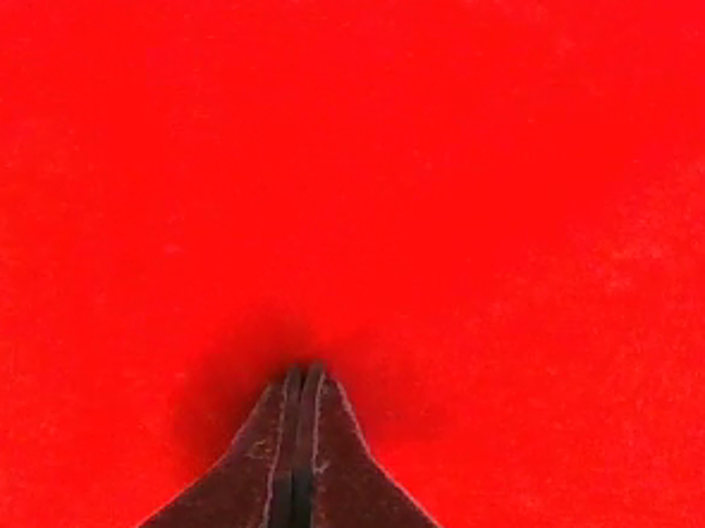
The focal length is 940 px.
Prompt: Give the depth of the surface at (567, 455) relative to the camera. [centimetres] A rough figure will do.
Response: 17 centimetres.

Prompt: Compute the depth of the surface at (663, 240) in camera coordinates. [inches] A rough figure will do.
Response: 6 inches.

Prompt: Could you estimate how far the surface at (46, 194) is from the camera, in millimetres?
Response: 142 millimetres.

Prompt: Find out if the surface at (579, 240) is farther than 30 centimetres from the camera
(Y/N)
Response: N.

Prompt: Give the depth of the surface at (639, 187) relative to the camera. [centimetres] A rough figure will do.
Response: 15 centimetres.

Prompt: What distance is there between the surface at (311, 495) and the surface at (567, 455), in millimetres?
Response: 81 millimetres.

